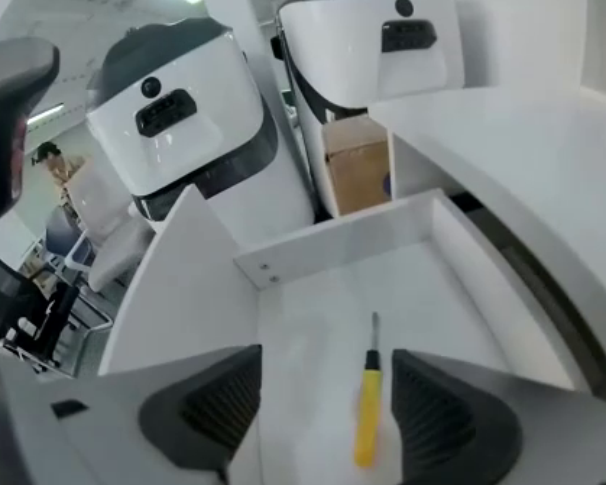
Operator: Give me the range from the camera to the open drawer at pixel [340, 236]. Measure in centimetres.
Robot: 28.1 centimetres
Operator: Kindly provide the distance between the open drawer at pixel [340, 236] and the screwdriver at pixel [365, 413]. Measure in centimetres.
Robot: 20.6 centimetres
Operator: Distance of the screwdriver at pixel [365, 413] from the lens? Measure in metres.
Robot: 0.179 metres
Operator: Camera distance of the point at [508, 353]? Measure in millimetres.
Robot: 157 millimetres
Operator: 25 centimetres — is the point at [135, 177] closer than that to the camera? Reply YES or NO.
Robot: NO
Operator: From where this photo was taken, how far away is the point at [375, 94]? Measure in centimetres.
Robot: 48.2 centimetres
